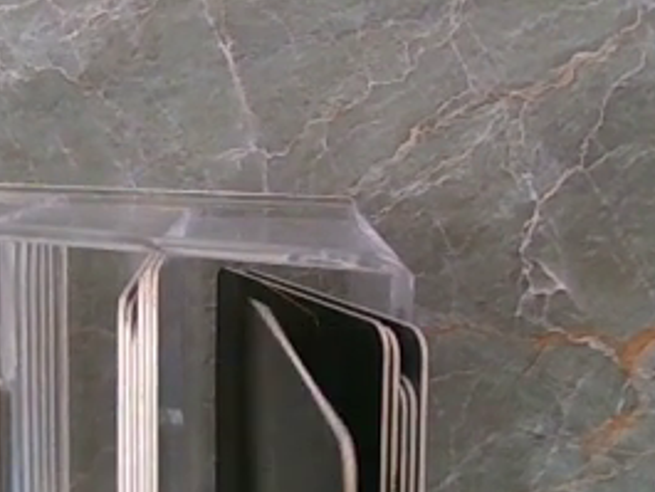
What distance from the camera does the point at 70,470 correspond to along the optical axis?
0.20 metres

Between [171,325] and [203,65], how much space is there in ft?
0.26

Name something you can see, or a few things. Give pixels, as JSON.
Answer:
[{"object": "dark card", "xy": [302, 426]}]

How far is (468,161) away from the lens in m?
0.17

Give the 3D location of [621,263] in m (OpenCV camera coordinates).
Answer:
(0.051, 0.003, 0.169)

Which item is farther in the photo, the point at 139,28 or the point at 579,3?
the point at 139,28

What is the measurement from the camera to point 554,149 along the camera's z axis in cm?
17.0

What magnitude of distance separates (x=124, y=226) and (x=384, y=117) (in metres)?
0.06

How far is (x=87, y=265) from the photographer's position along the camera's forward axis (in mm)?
197

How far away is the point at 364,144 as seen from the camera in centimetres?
18.0

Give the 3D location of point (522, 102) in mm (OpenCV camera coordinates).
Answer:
(34, -25, 171)

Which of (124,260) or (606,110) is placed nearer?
(606,110)

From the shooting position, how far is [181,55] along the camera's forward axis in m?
0.19

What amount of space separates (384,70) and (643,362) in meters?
0.07

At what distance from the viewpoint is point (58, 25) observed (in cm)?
19.5

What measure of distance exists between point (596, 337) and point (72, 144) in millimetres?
109

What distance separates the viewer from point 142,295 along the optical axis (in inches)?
4.77
